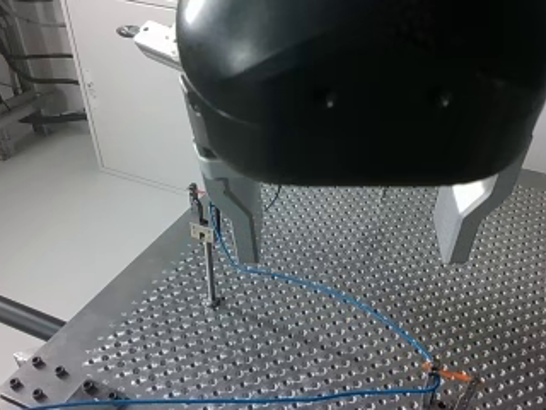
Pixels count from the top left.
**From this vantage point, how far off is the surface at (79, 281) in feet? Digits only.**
5.6

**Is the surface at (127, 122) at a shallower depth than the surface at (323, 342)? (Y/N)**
N

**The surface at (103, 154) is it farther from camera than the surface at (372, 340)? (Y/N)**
Y

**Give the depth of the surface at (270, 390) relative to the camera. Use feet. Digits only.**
1.8

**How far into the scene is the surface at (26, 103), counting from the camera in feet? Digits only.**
7.4

